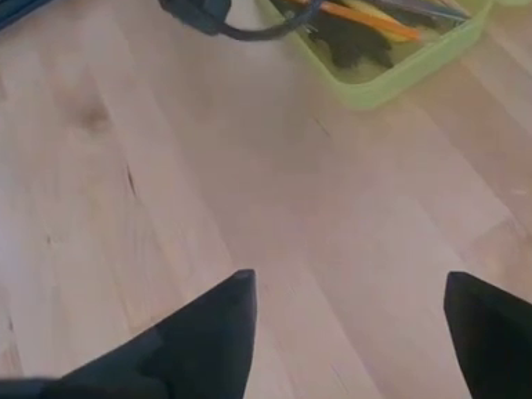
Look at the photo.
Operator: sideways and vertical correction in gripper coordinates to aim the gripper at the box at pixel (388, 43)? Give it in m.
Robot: Right by 0.061 m, then up by 0.063 m
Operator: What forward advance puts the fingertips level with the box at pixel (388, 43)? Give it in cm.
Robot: 31.5 cm
